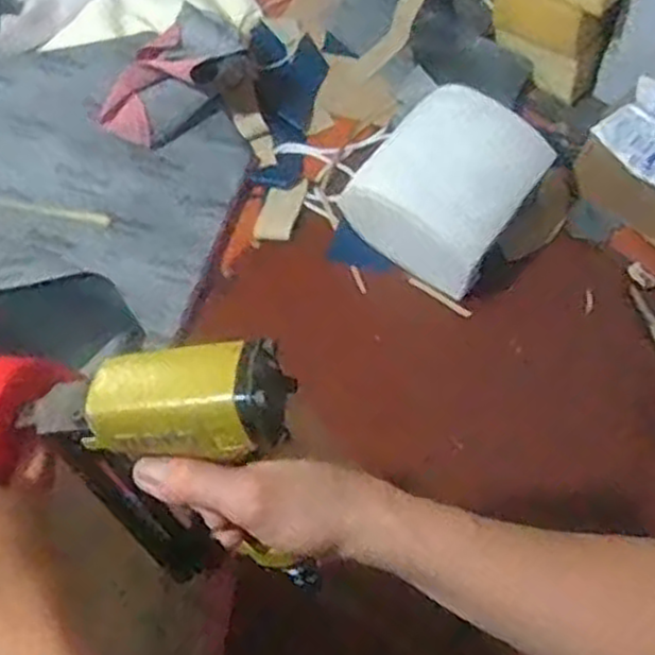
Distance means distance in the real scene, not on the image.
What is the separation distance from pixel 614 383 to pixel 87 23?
0.85 meters

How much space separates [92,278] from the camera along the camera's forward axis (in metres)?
0.97

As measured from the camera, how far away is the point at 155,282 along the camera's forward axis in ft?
3.17

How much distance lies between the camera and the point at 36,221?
1.02m

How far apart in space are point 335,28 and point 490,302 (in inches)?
20.04

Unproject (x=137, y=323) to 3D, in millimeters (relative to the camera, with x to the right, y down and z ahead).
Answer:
(-219, -5, 946)

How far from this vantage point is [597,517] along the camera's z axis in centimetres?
88.9

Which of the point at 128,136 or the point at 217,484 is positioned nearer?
the point at 217,484

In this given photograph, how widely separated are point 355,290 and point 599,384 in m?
0.30

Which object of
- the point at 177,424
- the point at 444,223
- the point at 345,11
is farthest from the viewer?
the point at 345,11

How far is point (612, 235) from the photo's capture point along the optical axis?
98.2 cm

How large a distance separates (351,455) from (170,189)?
1.330 ft

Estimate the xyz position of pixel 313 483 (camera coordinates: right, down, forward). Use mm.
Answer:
(-7, 79, 416)

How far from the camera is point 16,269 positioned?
983 millimetres

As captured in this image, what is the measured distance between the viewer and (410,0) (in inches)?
44.45

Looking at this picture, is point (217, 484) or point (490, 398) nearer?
point (217, 484)

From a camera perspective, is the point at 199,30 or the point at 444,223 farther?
the point at 199,30

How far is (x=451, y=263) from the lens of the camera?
2.980 ft

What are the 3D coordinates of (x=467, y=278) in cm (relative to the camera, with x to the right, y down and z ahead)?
(15.9, -5.5, 91.5)

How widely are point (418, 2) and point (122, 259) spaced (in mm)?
546

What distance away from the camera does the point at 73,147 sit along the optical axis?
105.4cm

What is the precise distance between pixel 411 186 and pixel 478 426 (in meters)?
0.28

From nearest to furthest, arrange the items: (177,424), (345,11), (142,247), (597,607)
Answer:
(177,424), (597,607), (142,247), (345,11)
